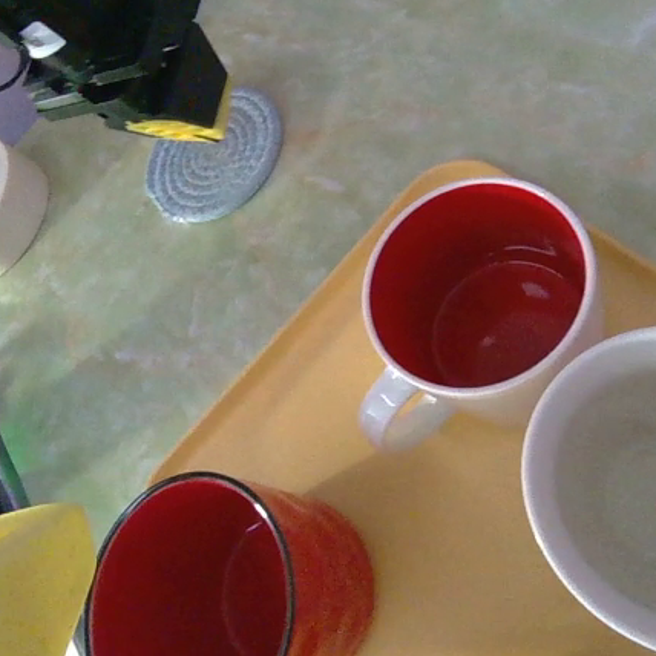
The sideways correction needed to align the end effector with the blue-grey woven coaster seen at (212,157) is 11.5 cm left.
The distance from the fingertips to the red cup seen at (212,575) is 22.3 cm.
For the fingertips to be even with the blue-grey woven coaster seen at (212,157), the arm must advance 34.0 cm.
